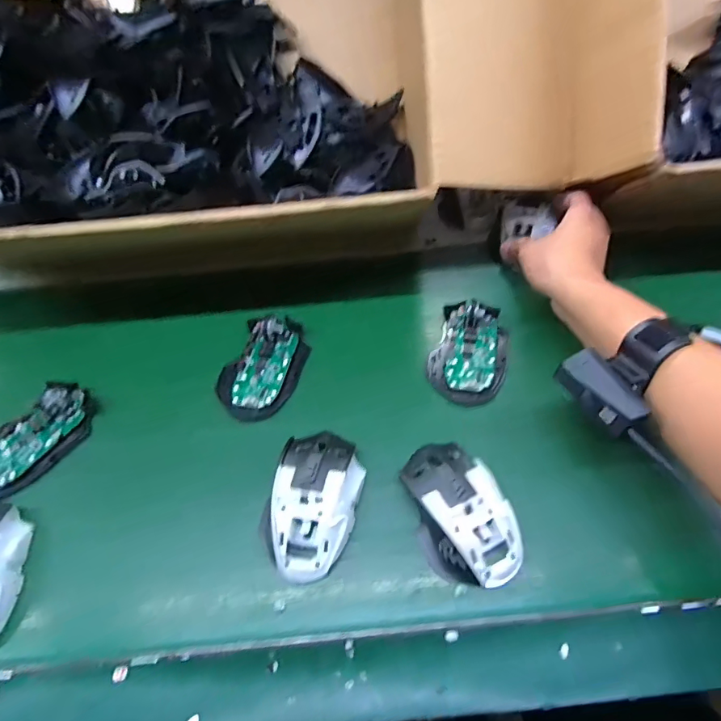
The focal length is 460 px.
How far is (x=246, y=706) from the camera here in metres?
0.29

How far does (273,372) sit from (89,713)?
282 millimetres

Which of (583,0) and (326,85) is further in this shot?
(326,85)

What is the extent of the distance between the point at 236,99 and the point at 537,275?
372mm

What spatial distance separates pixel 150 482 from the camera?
1.604ft

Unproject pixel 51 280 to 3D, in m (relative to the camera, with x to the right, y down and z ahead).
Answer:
(-0.332, -0.082, 0.542)

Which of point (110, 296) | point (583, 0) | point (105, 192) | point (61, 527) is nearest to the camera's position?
point (61, 527)

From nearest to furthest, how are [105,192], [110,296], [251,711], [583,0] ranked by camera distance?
[251,711], [583,0], [105,192], [110,296]

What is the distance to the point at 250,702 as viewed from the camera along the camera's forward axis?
0.29 meters

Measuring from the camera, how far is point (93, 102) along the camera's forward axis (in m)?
0.52

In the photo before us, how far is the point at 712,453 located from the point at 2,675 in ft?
1.67

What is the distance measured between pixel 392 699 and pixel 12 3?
0.72m

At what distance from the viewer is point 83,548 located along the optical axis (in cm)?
41.0

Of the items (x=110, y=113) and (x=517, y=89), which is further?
(x=110, y=113)

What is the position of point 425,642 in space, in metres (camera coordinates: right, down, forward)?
(0.046, 0.196, 0.300)

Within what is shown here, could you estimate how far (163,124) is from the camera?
51.6 centimetres

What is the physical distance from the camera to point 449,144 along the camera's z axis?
0.40 m

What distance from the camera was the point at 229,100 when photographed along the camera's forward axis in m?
0.54

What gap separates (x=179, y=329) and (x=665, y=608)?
20.67 inches

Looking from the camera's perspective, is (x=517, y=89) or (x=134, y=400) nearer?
(x=517, y=89)

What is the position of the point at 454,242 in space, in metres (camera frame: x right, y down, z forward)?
(0.118, -0.139, 0.577)

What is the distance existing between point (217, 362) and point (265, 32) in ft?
1.17

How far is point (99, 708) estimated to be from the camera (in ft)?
0.96
